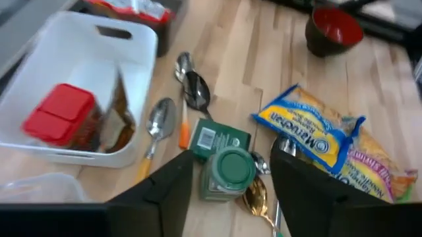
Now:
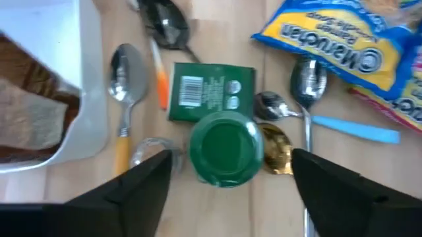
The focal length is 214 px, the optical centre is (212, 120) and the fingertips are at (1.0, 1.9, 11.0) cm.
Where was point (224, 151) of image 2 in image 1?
[232, 168]
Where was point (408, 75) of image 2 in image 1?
[345, 161]
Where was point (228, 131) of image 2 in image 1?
[235, 157]
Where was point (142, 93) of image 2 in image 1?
[169, 132]
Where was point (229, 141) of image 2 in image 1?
[236, 163]
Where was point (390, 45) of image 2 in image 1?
[333, 139]
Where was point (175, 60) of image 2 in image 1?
[200, 117]
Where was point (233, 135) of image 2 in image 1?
[238, 160]
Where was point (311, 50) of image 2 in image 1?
[287, 132]
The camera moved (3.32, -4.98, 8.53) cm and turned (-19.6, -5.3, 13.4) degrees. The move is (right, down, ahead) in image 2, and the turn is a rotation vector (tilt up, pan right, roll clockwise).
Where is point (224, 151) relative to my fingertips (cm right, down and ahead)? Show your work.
In image 1: (232, 168)
Lens distortion: small
Without the rotation = (232, 168) rotated by (19.6, 5.3, -13.4) degrees = (254, 86)
Shift in y = 86 - 151 = -65 px
Pixels from centre = 86 - 120 = -34 px
Depth = (focal length * move down - pixels from centre * move ahead) / shift = (214 * (-4.98) - (-34) * 8.53) / (-65) = (-1065.72 - (-290.02)) / (-65) = -775.7 / (-65) = 11.9 cm
Right of the camera = (x - centre x) * depth / focal length = (224 - 212) * 11.9 / 214 = 0.7 cm
Down from the camera = (y - centre y) * depth / focal length = (151 - 120) * 11.9 / 214 = 1.7 cm
From the fingertips = (right, down, depth) - fingertips = (0.7, 1.7, 11.9) - (1.0, 1.9, 11.0) = (-0.3, -0.2, 0.9) cm
Would closing now pinch that exact spot? maybe
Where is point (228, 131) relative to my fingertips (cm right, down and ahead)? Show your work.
In image 1: (235, 157)
Lens distortion: small
Without the rotation = (235, 157) rotated by (19.6, 5.3, -13.4) degrees = (255, 75)
Shift in y = 75 - 131 = -56 px
Pixels from centre = 75 - 120 = -45 px
Depth = (focal length * move down - pixels from centre * move ahead) / shift = (214 * (-4.98) - (-45) * 8.53) / (-56) = (-1065.72 - (-383.85)) / (-56) = -681.87 / (-56) = 12.2 cm
Right of the camera = (x - centre x) * depth / focal length = (228 - 212) * 12.2 / 214 = 0.9 cm
Down from the camera = (y - centre y) * depth / focal length = (131 - 120) * 12.2 / 214 = 0.6 cm
From the fingertips = (right, down, depth) - fingertips = (0.9, 0.6, 12.2) - (1.0, 1.9, 11.0) = (-0.1, -1.3, 1.2) cm
Would closing now pinch that exact spot? no
